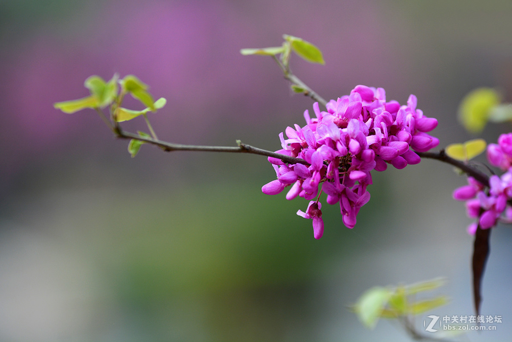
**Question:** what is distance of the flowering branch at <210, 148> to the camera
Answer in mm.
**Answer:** 212 millimetres

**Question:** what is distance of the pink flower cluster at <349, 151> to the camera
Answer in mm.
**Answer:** 225 millimetres

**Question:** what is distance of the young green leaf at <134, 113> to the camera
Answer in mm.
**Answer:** 242 millimetres

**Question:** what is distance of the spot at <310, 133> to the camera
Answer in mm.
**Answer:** 225 millimetres

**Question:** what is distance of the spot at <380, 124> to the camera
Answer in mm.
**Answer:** 227 millimetres

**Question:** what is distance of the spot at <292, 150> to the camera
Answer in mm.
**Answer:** 235 millimetres

